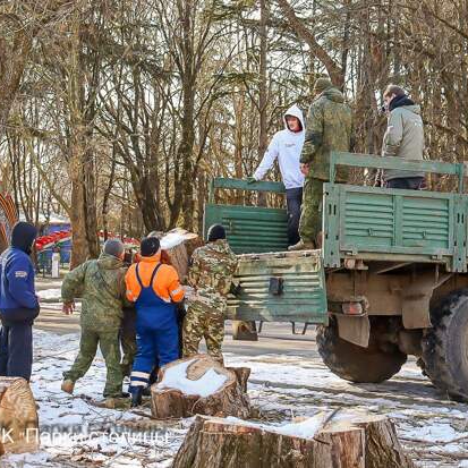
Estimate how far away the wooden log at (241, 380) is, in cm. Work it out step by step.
Opposite edges: (227, 366), (246, 392)
True size ~ 29.7 cm
Apparent size = sqrt((246 - 227)**2 + (392 - 366)**2) = 32 px
Focal length ~ 970 px
Depth = focal length * true size / apparent size = 970 * 29.7 / 32 = 900.3 cm
